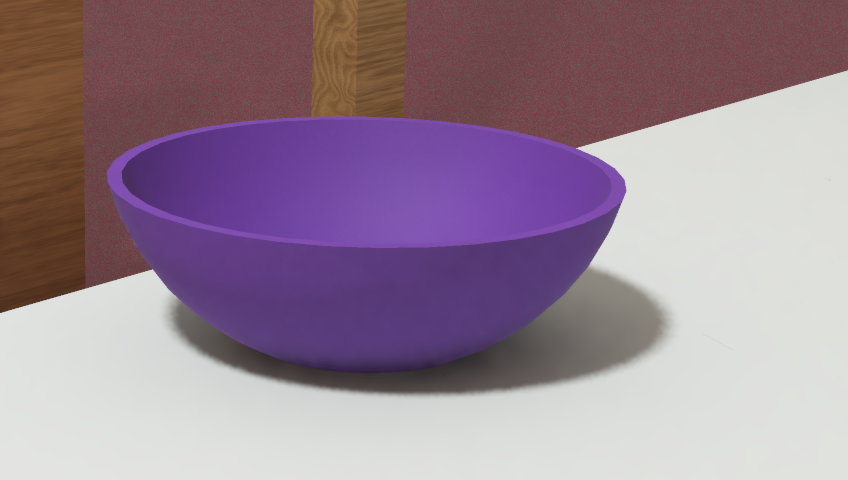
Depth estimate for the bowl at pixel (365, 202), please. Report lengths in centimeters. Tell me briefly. About 55.3 centimetres.
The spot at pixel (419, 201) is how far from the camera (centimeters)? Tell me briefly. I'd estimate 55.2 centimetres.
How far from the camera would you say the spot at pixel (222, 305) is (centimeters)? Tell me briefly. The depth is 47.6 centimetres.
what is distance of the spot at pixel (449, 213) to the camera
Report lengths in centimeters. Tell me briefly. Somewhere near 54.9 centimetres.
